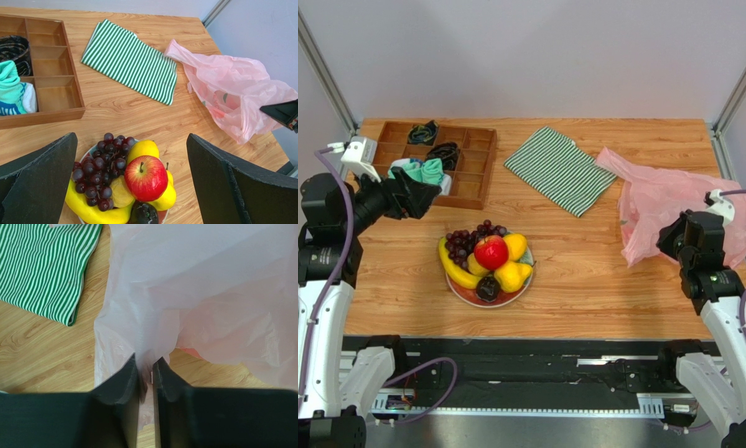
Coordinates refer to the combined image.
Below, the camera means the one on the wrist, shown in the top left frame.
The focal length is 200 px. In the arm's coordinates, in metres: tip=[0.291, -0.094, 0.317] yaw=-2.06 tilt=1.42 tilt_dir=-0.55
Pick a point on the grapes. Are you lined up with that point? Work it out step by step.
Grapes: pixel (96, 174)
Where the gripper would land if it went straight down: (79, 189)
Error right in the picture ≈ 0.024 m
Error up in the picture ≈ 0.024 m
Picture right, in the arm's axes = (cos(yaw), sin(yaw)) = (cos(-2.06), sin(-2.06)) = (-0.470, -0.883)
Picture up, in the arm's axes = (-sin(yaw), cos(yaw)) = (0.883, -0.470)
Move = error right · picture right + error up · picture up = 0.024 · (-0.470, -0.883) + 0.024 · (0.883, -0.470) = (0.010, -0.032) m
Target = tip + move = (0.291, -0.094) + (0.010, -0.032) = (0.301, -0.126) m
Length of the move = √(0.010² + (-0.032)²) = 0.034 m
Lined up (within 0.02 m)? 0.034 ≥ 0.02, so no
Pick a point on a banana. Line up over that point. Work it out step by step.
Banana: pixel (87, 212)
Where the gripper would land if it went straight down: (79, 189)
Error right in the picture ≈ 0.022 m
Error up in the picture ≈ -0.031 m
Picture right, in the arm's axes = (cos(yaw), sin(yaw)) = (cos(-2.06), sin(-2.06)) = (-0.470, -0.883)
Picture up, in the arm's axes = (-sin(yaw), cos(yaw)) = (0.883, -0.470)
Move = error right · picture right + error up · picture up = 0.022 · (-0.470, -0.883) + (-0.031) · (0.883, -0.470) = (-0.038, -0.005) m
Target = tip + move = (0.291, -0.094) + (-0.038, -0.005) = (0.253, -0.099) m
Length of the move = √((-0.038)² + (-0.005)²) = 0.038 m
Lined up to begin with (within 0.02 m)? 0.038 ≥ 0.02, so no
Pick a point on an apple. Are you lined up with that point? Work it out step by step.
Apple: pixel (146, 178)
Where the gripper would land if it went straight down: (79, 189)
Error right in the picture ≈ 0.100 m
Error up in the picture ≈ 0.019 m
Picture right, in the arm's axes = (cos(yaw), sin(yaw)) = (cos(-2.06), sin(-2.06)) = (-0.470, -0.883)
Picture up, in the arm's axes = (-sin(yaw), cos(yaw)) = (0.883, -0.470)
Move = error right · picture right + error up · picture up = 0.100 · (-0.470, -0.883) + 0.019 · (0.883, -0.470) = (-0.030, -0.097) m
Target = tip + move = (0.291, -0.094) + (-0.030, -0.097) = (0.261, -0.191) m
Length of the move = √((-0.030)² + (-0.097)²) = 0.102 m
Lined up (within 0.02 m)? 0.102 ≥ 0.02, so no
